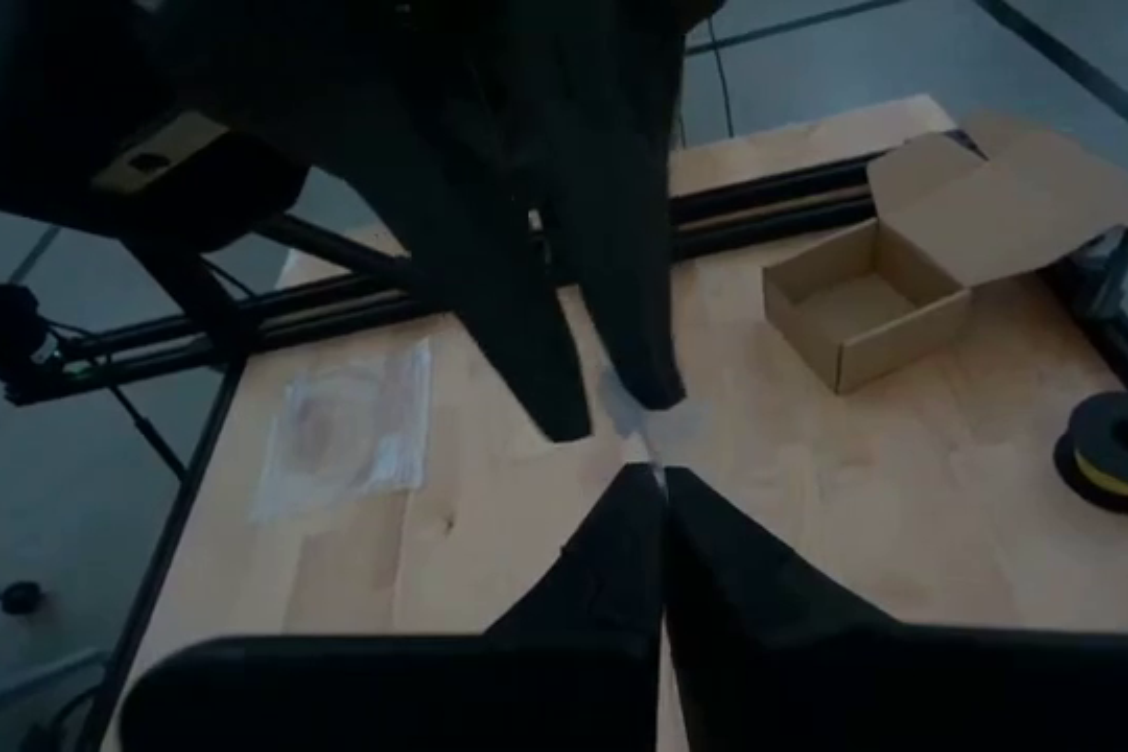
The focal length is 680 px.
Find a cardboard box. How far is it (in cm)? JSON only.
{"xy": [980, 218], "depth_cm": 49.3}
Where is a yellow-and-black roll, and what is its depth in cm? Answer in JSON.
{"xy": [1114, 456], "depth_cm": 38.9}
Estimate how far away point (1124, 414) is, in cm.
40.1
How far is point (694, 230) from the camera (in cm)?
63.7
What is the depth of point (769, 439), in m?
0.487
